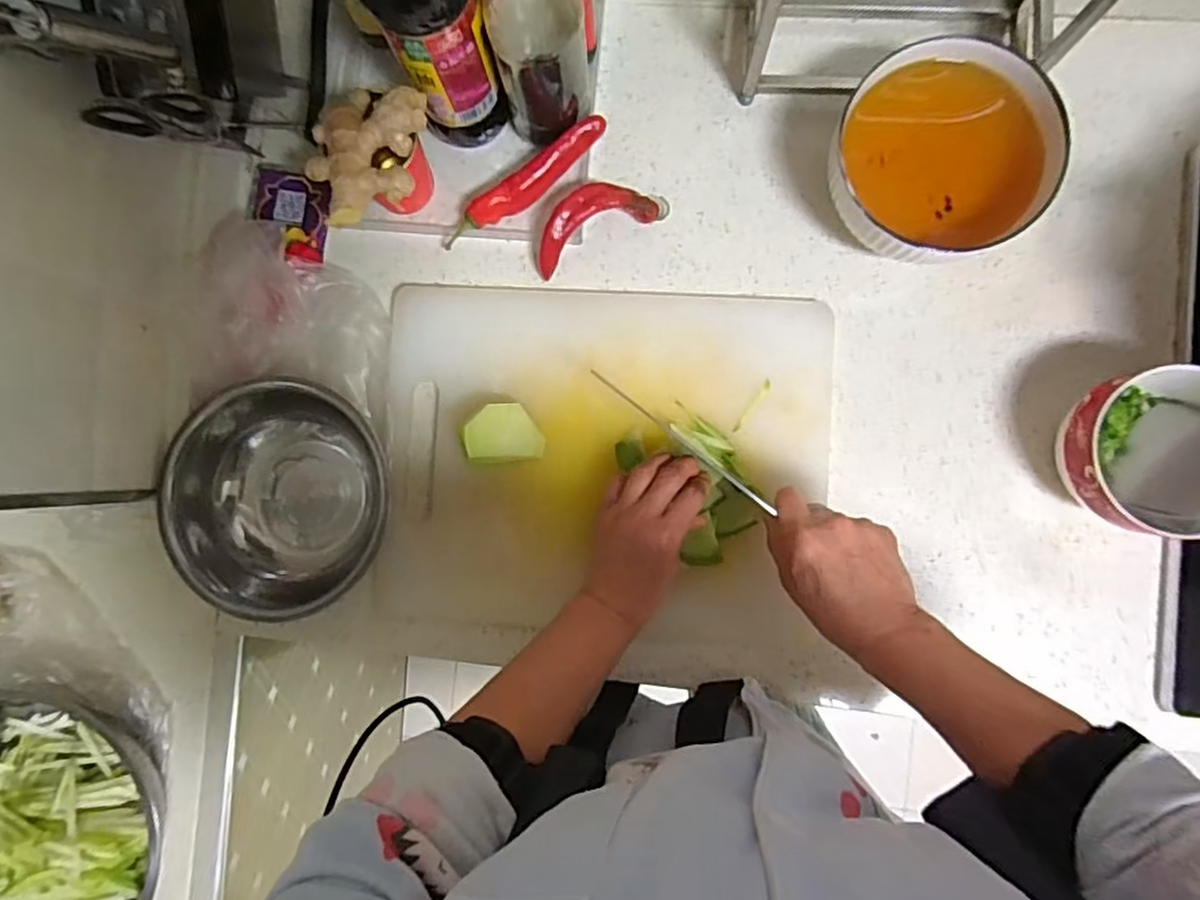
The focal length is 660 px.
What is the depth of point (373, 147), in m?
0.466
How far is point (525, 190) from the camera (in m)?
0.543
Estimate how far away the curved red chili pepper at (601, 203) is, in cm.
55.1
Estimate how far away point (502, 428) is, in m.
0.509
